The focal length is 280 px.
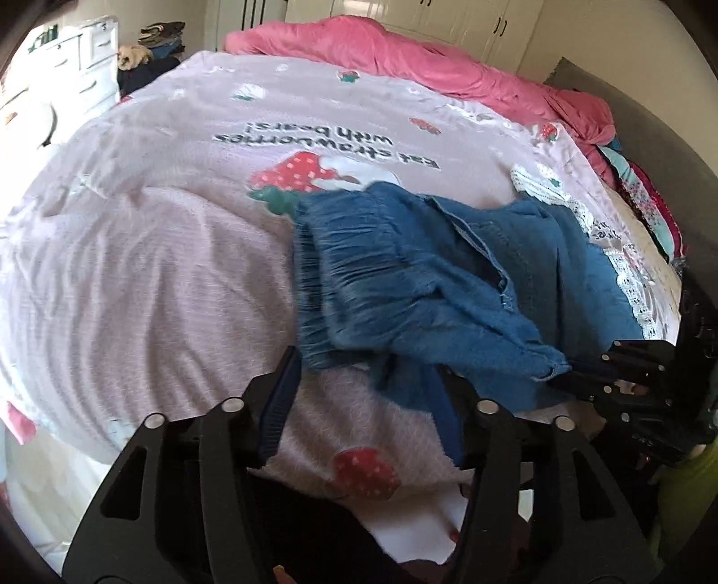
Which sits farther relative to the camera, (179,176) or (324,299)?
(179,176)

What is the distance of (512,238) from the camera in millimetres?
209

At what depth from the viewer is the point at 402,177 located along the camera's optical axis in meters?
0.281

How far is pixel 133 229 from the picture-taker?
6.21 inches

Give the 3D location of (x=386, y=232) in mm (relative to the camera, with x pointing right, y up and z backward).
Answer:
(15, 27, -141)

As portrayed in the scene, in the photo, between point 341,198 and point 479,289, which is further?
point 341,198

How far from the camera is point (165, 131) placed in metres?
0.241

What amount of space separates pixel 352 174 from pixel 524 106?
0.934 metres

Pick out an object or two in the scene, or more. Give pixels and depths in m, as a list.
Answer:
- rumpled pink blanket [426, 58]: 0.625 m
- pink strawberry-print bedcover [158, 251]: 0.156 m

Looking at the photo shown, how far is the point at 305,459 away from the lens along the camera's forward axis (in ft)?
0.396

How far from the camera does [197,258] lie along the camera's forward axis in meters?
0.158

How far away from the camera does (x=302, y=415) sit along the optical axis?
130 mm

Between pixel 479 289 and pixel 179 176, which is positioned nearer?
pixel 479 289

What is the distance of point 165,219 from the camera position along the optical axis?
172mm

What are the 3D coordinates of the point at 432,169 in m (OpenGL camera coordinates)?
(0.091, 0.143, -0.309)

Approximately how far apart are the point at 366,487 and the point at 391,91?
2.147 ft

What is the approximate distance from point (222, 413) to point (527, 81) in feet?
4.935

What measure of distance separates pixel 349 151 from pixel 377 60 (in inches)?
23.10
